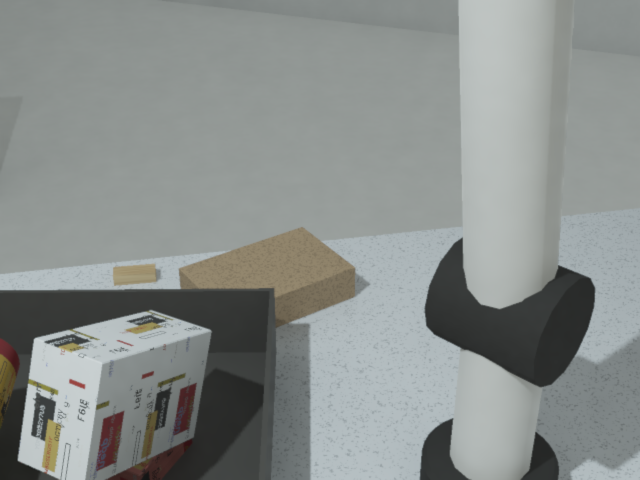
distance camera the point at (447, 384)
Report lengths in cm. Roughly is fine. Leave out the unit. 86
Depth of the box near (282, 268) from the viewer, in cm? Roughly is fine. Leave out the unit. 96
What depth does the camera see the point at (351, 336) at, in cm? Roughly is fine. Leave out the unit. 92
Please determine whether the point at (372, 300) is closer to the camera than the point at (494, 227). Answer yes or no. No.
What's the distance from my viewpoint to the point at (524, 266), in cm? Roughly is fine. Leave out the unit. 59
